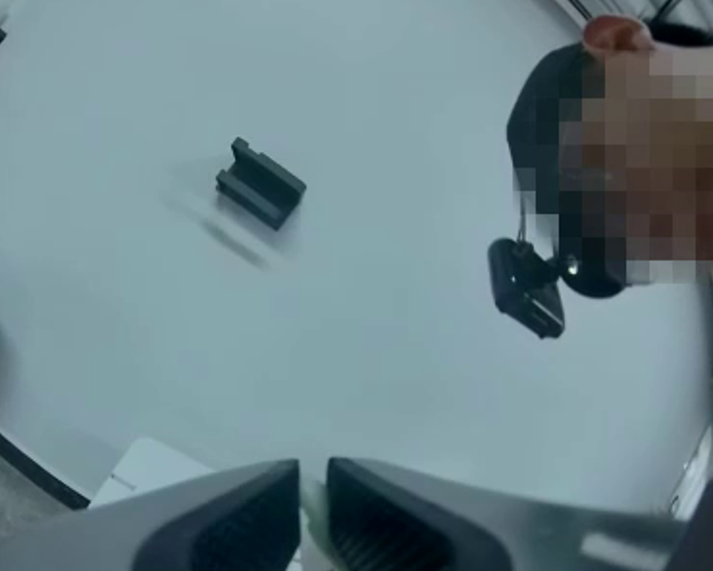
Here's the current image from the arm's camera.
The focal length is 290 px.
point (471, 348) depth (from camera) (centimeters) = 80
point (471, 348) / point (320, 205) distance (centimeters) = 56
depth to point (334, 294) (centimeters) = 69
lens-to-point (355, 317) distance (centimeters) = 70
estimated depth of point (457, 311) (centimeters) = 78
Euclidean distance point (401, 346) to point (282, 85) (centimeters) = 72
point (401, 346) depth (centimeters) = 74
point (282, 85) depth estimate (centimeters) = 64
